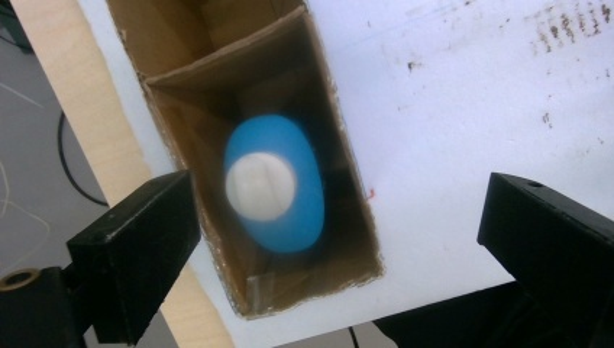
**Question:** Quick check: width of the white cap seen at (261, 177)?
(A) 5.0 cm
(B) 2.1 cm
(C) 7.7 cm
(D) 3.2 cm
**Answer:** (D)

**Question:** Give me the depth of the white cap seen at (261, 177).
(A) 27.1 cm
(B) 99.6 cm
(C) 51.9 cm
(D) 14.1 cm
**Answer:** (D)

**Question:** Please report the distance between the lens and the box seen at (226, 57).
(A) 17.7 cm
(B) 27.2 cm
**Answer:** (A)

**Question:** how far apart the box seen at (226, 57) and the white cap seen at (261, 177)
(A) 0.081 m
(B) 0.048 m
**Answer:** (A)

